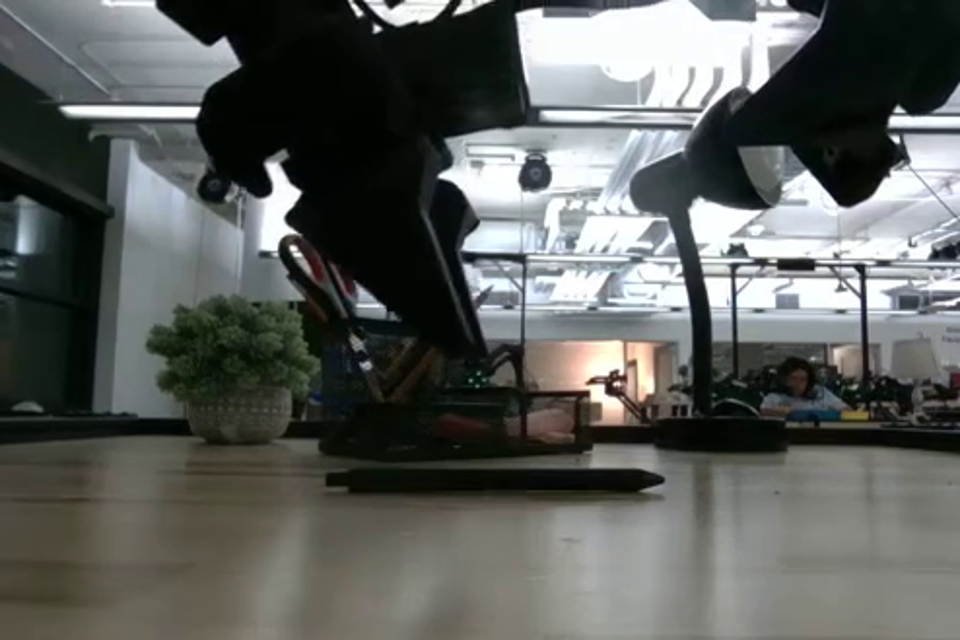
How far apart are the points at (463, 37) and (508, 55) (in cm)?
1.9
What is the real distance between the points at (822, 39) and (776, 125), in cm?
4.2
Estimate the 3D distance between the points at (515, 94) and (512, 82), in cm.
1.1
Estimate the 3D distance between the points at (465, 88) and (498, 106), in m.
0.02
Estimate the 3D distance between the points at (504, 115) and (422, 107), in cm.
4.1
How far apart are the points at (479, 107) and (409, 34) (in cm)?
4.2
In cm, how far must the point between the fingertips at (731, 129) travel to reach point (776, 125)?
2.0
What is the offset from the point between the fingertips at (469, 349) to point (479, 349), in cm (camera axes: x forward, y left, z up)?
2.0, -0.4, 0.0
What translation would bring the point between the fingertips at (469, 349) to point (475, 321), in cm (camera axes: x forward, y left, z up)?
2.1, -0.2, 1.3
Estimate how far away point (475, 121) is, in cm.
29.3
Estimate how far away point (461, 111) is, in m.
0.28
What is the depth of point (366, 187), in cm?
23.1
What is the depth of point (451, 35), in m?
0.26
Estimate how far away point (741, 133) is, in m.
0.30
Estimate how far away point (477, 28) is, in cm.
25.4
